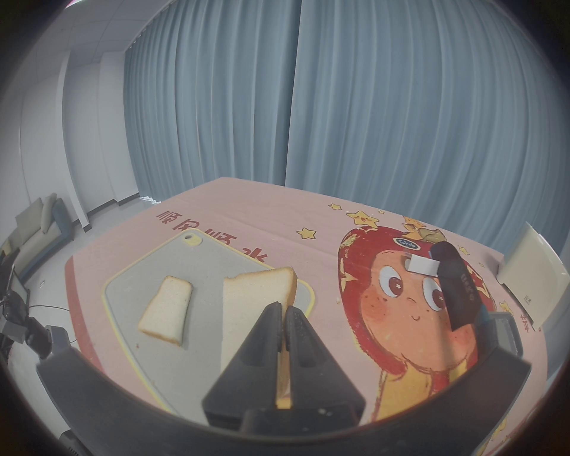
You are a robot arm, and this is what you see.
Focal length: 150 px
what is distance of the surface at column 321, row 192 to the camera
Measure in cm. 96.8
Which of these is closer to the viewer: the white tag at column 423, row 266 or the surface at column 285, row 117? white tag at column 423, row 266
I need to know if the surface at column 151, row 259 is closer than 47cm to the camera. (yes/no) yes
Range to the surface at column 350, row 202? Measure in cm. 43.2
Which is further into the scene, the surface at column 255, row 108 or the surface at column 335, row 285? surface at column 255, row 108
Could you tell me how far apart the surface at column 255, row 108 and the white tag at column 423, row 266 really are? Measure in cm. 113.4
